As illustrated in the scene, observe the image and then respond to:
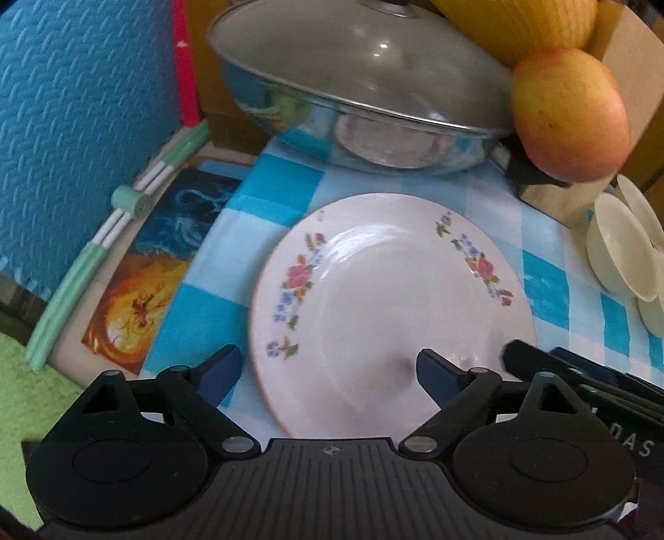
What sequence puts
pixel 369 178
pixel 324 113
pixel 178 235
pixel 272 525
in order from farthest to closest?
pixel 178 235
pixel 369 178
pixel 324 113
pixel 272 525

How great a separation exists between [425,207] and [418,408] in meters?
0.127

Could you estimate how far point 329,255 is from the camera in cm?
17.8

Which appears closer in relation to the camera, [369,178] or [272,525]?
[272,525]

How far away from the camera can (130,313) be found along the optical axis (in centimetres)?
40.0

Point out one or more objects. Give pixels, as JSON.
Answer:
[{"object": "cream bowls", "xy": [618, 249]}, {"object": "pan lid", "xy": [353, 62]}, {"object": "netted yellow fruit", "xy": [523, 20]}]

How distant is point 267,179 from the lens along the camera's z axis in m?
0.207

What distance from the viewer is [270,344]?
149 mm

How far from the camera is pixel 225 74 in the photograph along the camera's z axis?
0.528 ft

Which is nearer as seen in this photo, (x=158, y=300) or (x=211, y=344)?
(x=211, y=344)

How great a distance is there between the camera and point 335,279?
176mm

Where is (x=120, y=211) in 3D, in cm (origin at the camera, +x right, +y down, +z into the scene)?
(-39.7, -13.0, 48.0)

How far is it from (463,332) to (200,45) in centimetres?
55.5

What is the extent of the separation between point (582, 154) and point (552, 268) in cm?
13.3

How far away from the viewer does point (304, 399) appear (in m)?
0.143

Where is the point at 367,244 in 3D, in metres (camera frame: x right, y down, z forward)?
(0.022, -0.022, 0.187)

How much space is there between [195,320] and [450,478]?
0.498 ft

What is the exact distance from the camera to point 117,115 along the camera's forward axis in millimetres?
387
